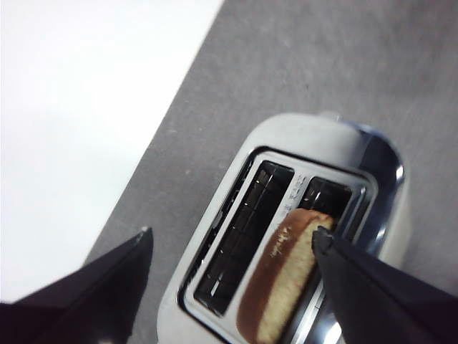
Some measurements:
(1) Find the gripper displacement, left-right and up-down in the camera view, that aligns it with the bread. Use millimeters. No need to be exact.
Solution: Right 40 mm, down 77 mm
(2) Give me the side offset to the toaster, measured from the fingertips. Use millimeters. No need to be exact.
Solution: Right 82 mm
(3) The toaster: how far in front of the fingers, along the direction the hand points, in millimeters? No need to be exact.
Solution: Around 148 mm
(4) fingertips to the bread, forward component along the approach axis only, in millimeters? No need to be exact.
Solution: Around 90 mm
